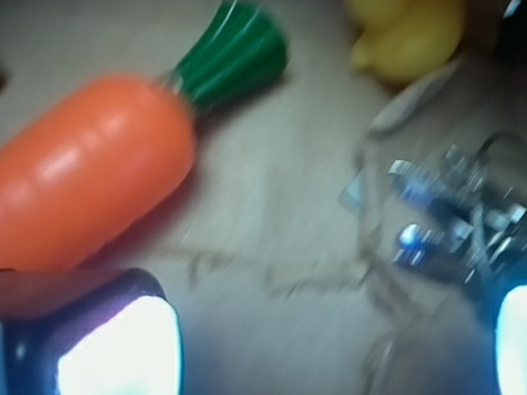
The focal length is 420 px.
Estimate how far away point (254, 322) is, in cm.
9.6
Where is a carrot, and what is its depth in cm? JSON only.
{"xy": [109, 153], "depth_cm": 7.9}
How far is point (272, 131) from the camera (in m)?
0.112
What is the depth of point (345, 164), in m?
0.113
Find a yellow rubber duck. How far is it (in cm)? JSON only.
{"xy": [408, 16], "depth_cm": 10.7}
